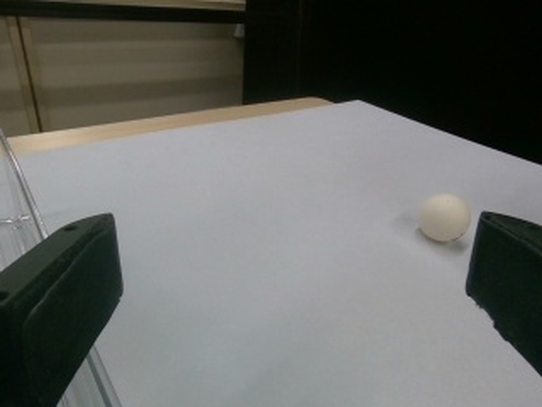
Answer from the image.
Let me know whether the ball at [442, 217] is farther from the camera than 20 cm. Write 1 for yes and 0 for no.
1

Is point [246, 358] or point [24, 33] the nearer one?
point [246, 358]

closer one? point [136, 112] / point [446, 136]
point [446, 136]

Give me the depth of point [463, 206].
29.8 cm

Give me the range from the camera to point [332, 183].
38.2 cm

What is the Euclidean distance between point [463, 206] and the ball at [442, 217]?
2.1 cm

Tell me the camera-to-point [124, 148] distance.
39.1 cm

